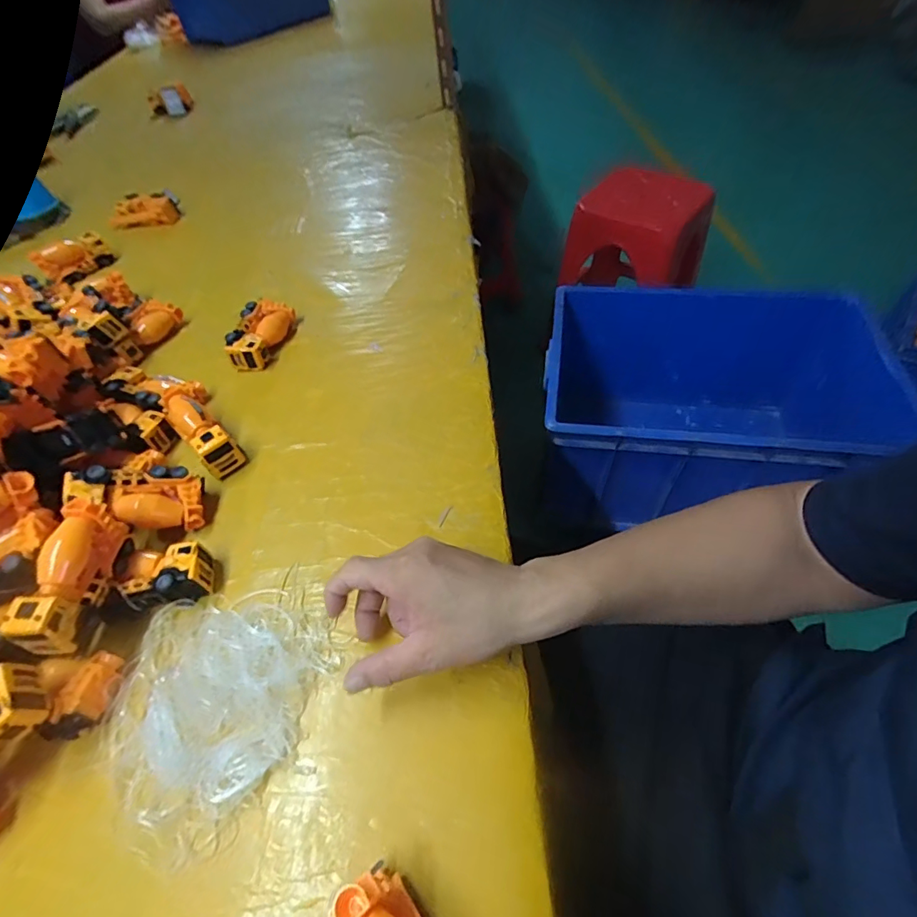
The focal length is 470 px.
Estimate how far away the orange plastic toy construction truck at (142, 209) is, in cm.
86.6
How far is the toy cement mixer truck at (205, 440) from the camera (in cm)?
48.5
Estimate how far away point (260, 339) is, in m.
0.584
